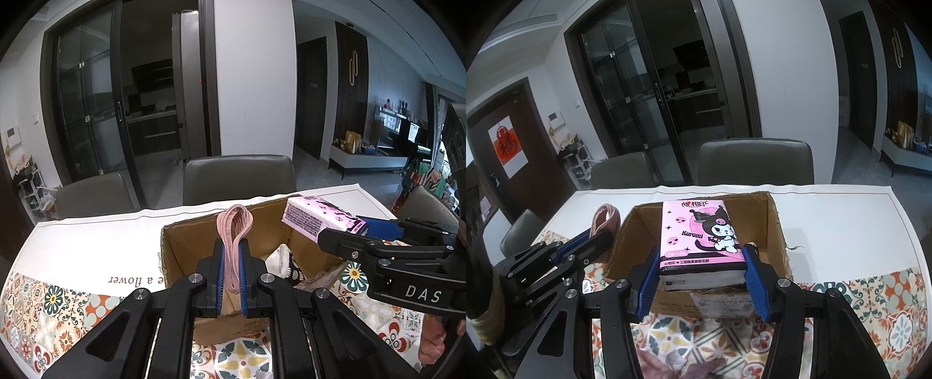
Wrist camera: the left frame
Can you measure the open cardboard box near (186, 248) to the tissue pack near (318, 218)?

~20.5 centimeters

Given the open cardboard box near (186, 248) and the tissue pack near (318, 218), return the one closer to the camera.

the tissue pack

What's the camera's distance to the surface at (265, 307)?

~6.5 centimeters

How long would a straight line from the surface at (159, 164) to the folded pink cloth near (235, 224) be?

~283.0 centimeters

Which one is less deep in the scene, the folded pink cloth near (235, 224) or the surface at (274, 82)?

the folded pink cloth near (235, 224)

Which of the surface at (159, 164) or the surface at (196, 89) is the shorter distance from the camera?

the surface at (196, 89)

